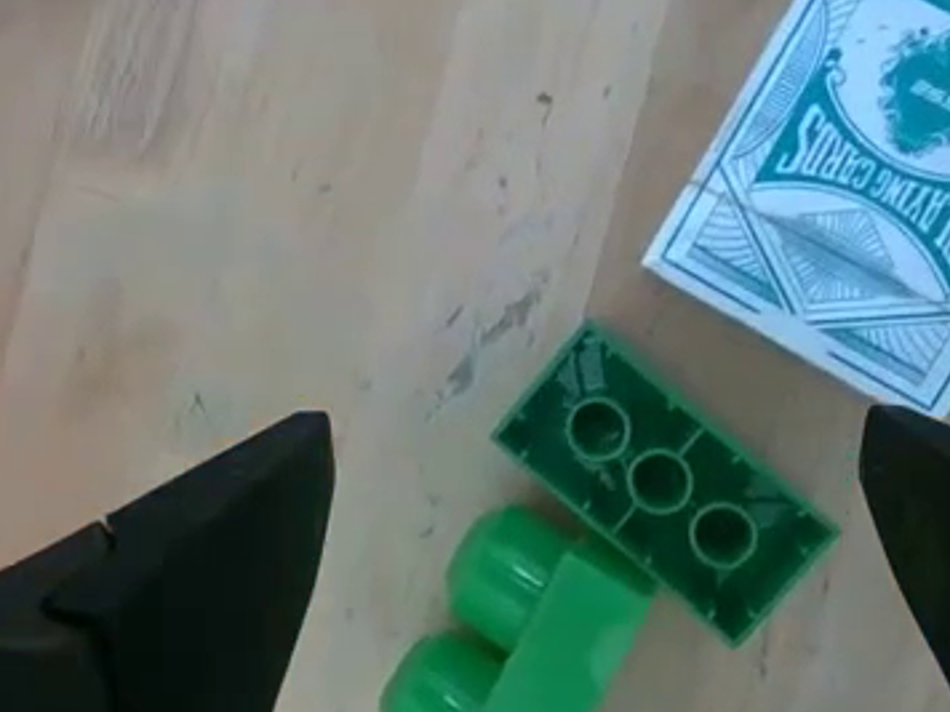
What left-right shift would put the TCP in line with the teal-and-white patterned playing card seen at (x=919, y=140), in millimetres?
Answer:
69 mm right
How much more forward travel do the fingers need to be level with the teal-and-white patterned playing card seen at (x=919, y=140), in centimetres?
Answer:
approx. 7.1 cm
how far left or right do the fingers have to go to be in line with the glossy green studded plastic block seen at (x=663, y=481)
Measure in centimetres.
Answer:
2.0 cm right
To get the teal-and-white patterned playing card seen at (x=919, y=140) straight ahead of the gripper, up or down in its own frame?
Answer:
up
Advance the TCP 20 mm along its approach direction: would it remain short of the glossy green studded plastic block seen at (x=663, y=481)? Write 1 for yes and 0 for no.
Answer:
1
